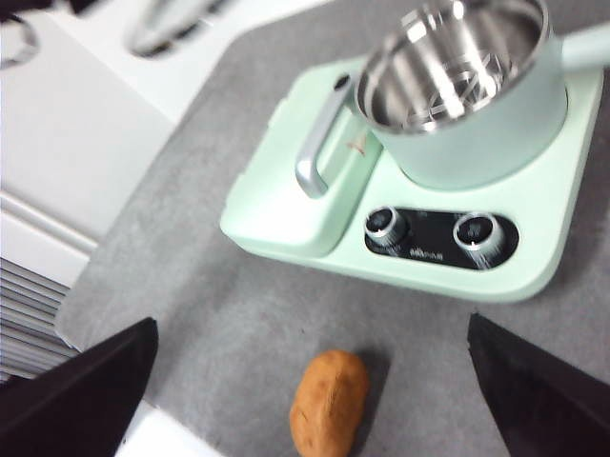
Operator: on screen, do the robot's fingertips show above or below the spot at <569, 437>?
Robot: Above.
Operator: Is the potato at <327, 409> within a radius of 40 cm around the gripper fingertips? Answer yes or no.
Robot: Yes.
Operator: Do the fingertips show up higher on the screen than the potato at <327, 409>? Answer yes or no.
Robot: Yes.
